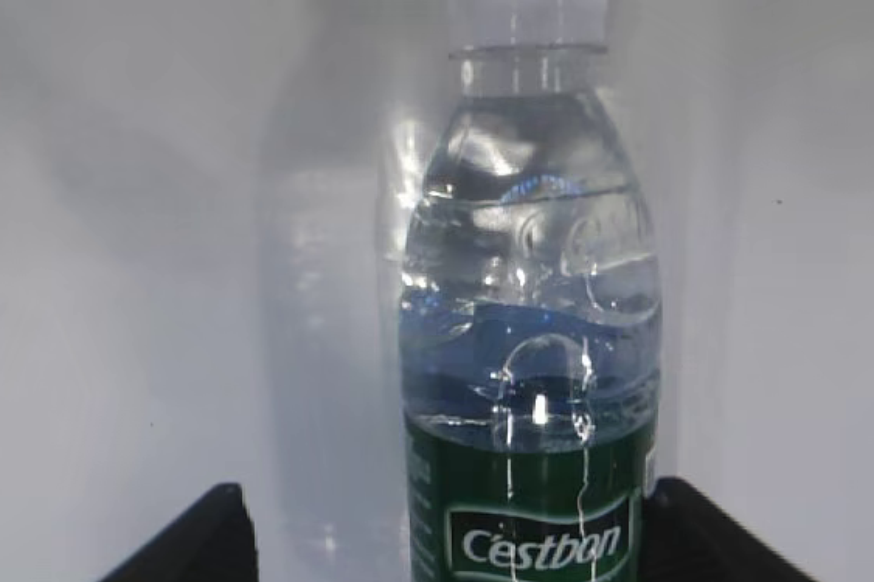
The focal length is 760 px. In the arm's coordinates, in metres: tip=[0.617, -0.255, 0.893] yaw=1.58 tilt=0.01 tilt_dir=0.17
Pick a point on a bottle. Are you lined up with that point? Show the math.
Bottle: pixel (527, 464)
Spot straight below the gripper: (441, 384)
Gap right in the picture ≈ 0.018 m
Gap up in the picture ≈ -0.015 m
Picture right, in the arm's axes = (cos(yaw), sin(yaw)) = (cos(1.58), sin(1.58)) = (-0.009, 1.000)
Picture up, in the arm's axes = (-sin(yaw), cos(yaw)) = (-1.000, -0.009)
Move = gap right × picture right + gap up × picture up = 0.018 × (-0.009, 1.000) + (-0.015) × (-1.000, -0.009) = (0.015, 0.018) m
Goal = tip + move = (0.617, -0.255) + (0.015, 0.018) = (0.632, -0.237) m
Distance to move = √(0.015² + 0.018²) = 0.023 m
Lined up (within 0.02 m)? 0.023 ≥ 0.02, so no
